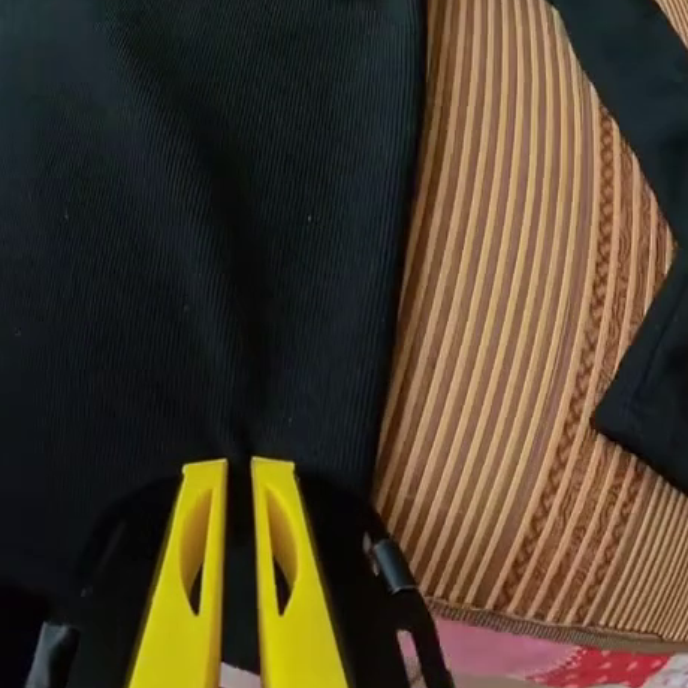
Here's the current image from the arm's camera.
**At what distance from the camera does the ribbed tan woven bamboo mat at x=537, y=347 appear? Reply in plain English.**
From where the picture was taken, the ribbed tan woven bamboo mat at x=537, y=347 is about 189 mm away.

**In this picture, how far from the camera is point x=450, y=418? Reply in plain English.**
By my estimate, point x=450, y=418 is 183 mm from the camera.

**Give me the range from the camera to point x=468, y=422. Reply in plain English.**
By my estimate, point x=468, y=422 is 183 mm from the camera.

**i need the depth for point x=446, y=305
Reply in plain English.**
Point x=446, y=305 is at a depth of 187 mm.

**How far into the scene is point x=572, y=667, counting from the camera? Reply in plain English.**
The range from the camera to point x=572, y=667 is 192 mm.

